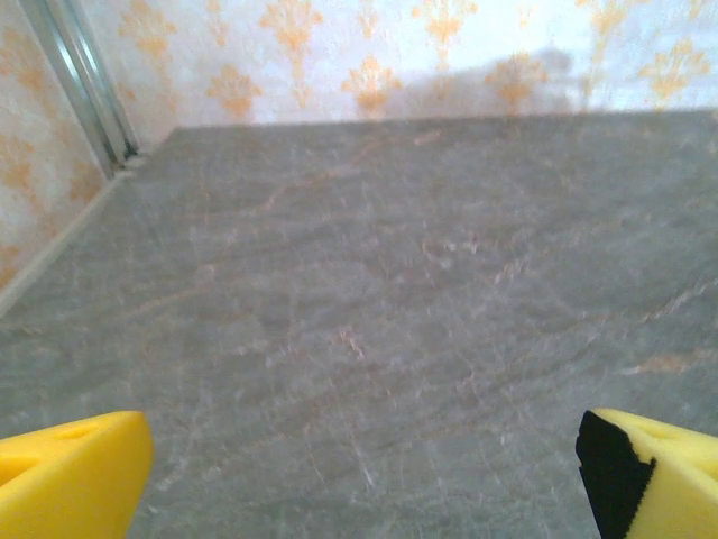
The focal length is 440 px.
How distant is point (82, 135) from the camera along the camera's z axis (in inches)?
17.99

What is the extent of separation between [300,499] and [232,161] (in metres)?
0.322

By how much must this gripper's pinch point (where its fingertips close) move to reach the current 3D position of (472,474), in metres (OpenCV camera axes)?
(0.048, 0.049, 0.086)

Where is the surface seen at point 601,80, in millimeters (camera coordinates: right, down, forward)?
(240, -184, 422)

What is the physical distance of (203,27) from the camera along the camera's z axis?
42.3 centimetres

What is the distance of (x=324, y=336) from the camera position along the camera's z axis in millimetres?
243

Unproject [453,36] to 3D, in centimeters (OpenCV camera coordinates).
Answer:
(9.4, -21.9, 41.0)

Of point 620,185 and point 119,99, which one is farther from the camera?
point 119,99

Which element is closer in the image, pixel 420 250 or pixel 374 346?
pixel 374 346

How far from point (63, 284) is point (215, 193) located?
0.133 m

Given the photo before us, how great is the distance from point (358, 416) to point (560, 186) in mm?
245

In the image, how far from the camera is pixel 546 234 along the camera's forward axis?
0.296 meters

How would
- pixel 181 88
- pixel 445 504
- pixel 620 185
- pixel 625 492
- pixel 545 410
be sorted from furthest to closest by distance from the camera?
pixel 181 88
pixel 620 185
pixel 545 410
pixel 445 504
pixel 625 492

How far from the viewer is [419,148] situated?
1.331 feet

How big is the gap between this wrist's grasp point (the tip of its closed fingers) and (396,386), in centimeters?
12.5

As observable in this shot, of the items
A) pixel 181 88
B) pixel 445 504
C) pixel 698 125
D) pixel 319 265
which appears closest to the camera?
pixel 445 504

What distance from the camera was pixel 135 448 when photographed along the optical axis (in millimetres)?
91

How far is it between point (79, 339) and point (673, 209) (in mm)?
396

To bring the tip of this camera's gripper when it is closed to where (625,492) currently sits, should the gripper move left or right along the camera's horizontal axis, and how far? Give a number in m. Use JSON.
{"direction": "right", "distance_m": 0.047}

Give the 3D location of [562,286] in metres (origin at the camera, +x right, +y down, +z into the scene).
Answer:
(0.123, 0.010, 0.258)

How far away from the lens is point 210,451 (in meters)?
0.196

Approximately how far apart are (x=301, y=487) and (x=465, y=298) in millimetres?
137

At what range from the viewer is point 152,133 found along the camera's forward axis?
1.625ft

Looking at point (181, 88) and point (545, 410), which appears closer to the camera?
point (545, 410)

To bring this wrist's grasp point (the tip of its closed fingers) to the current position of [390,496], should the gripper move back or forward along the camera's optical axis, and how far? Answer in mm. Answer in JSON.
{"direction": "forward", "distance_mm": 82}

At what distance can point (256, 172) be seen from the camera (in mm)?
394

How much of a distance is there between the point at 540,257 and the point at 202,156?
12.61 inches
